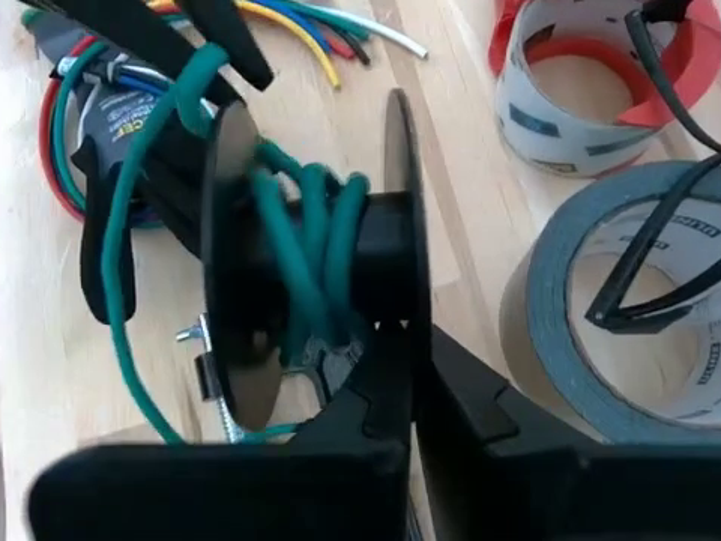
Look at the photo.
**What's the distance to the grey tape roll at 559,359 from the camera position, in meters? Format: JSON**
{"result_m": 0.164}

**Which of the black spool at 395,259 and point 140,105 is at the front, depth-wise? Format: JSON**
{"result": "black spool at 395,259"}

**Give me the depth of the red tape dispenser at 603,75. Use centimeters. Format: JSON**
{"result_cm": 26.3}

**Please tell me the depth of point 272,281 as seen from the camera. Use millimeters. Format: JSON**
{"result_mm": 108}

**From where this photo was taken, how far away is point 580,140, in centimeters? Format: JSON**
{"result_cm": 21.7}

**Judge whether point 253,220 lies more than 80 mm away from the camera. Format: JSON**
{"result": true}

